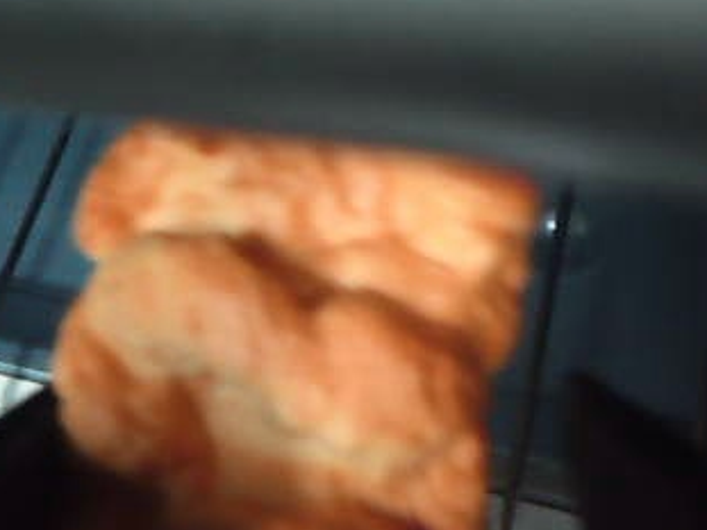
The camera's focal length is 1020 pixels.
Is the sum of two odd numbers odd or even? The sum of two odd numbers is always even.
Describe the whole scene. Lumpy, golden-brown food that looks like bread fills the middle of a blurry view. Behind it is a dark blue surface crossed by thin dark lines. A smooth dark grey shape covers the top, and there are dark shapes in the lower corners.
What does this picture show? A blurry close-up of golden-brown, bread-like food over a dark blue surface.
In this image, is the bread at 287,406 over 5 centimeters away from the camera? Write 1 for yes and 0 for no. 1
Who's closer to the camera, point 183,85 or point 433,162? Point 183,85 is in front.
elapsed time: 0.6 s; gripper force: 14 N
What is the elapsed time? 0.6 s
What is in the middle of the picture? Golden-brown food that looks like bread
